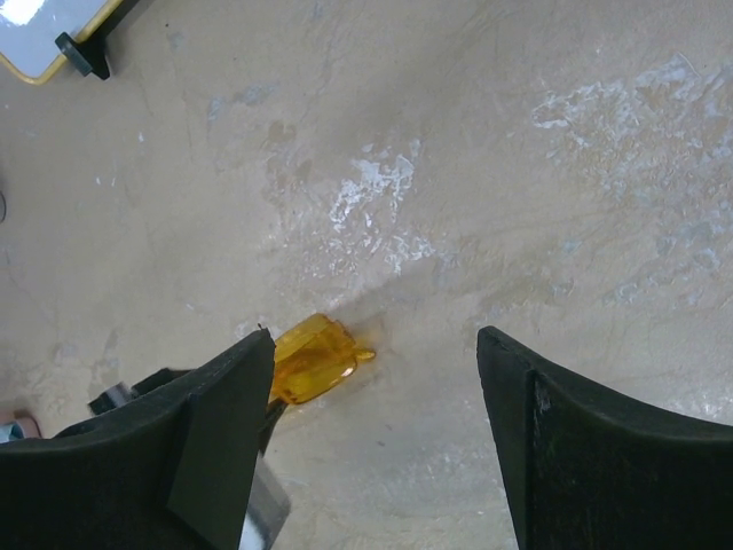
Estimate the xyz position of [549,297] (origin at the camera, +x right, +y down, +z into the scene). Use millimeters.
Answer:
(99, 9, 253)

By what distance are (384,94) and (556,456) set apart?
24.9 centimetres

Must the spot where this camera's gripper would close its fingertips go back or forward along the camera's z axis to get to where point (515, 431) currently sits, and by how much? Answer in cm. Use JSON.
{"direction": "back", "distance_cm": 4.2}

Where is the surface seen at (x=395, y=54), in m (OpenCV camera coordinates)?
(0.013, -0.139, 0.274)

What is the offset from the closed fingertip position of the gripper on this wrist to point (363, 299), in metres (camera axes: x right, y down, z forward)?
(-0.006, -0.003, 0.155)

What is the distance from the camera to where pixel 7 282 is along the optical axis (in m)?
0.504

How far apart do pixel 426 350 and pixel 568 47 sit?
18.9 cm

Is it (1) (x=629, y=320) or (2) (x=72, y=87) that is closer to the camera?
(1) (x=629, y=320)

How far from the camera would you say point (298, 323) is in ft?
1.086

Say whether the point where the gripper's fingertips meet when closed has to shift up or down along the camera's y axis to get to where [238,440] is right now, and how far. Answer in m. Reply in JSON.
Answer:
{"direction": "down", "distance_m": 0.024}

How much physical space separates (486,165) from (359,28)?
0.400 feet

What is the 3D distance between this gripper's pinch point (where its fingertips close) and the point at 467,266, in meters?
0.137

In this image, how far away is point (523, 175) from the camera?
25.1 cm

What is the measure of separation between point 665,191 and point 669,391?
10.3 centimetres

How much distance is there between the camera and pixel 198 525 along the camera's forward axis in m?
0.088

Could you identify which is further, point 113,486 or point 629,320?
point 629,320

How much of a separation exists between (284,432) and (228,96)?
0.851ft

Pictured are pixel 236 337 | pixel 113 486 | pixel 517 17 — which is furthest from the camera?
pixel 236 337

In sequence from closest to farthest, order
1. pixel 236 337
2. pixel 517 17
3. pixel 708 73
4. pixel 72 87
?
pixel 708 73
pixel 517 17
pixel 236 337
pixel 72 87

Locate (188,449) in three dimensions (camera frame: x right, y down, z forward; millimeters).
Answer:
(-35, 32, 84)

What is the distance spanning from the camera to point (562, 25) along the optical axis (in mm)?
233

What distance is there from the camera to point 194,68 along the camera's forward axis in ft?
1.135

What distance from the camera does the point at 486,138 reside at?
0.257m

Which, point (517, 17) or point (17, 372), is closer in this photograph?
point (517, 17)

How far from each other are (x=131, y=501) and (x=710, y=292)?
0.255 m

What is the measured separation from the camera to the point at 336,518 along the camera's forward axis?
0.338 m

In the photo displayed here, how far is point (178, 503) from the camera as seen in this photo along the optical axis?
0.262ft
